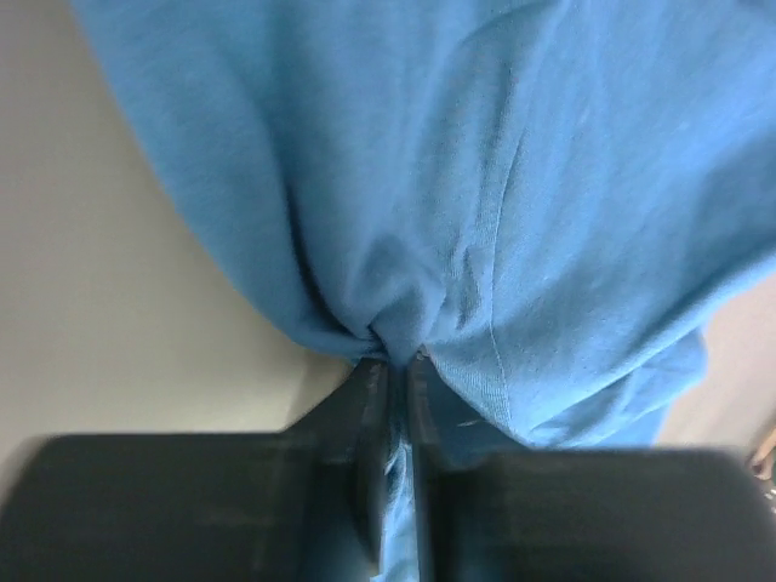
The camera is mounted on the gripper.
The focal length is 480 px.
I need the approach-axis distance from the fingertips to the cloth at x=524, y=190.
=> The forward distance from the fingertips along the tool axis to the cloth at x=524, y=190 is 2.8 cm.
Could you work out how far sideways the hand needs to shift to line up with the cloth at x=524, y=190?
=> The arm's lateral step to align the jaws with the cloth at x=524, y=190 is 3.6 cm to the right.
